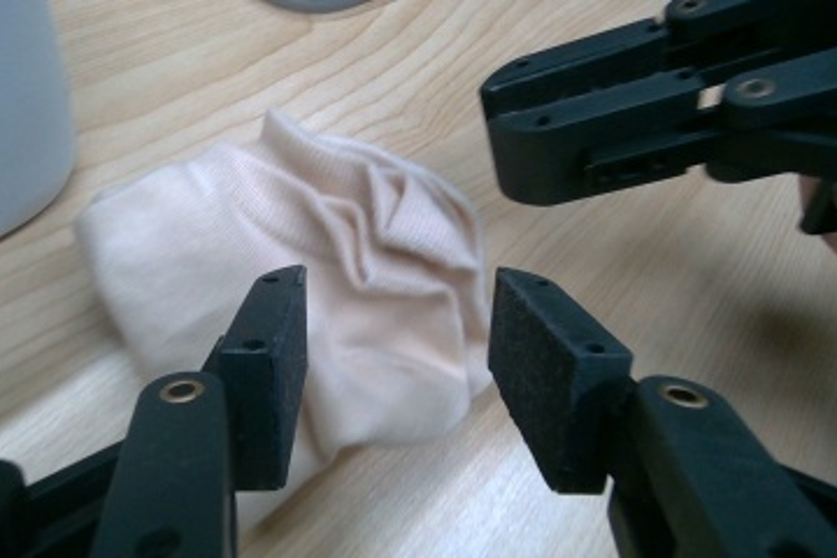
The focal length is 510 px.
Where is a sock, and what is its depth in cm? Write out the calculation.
Location: (324, 268)
Endpoints: (233, 144), (381, 444)
Span in the image = √((381 - 233)² + (444 - 144)²) = 335 px
Real span ≈ 8.2 cm
Depth = focal length × real span / span in the image = 510 × 8.2 / 335 = 12.5 cm
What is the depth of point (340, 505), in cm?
12.6
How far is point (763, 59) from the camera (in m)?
0.112
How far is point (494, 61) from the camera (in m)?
0.234
